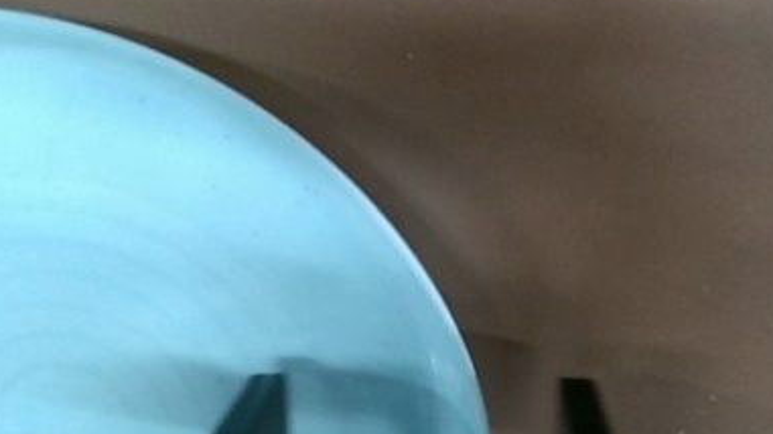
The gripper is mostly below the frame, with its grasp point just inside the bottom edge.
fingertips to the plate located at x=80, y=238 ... 7.9 cm.
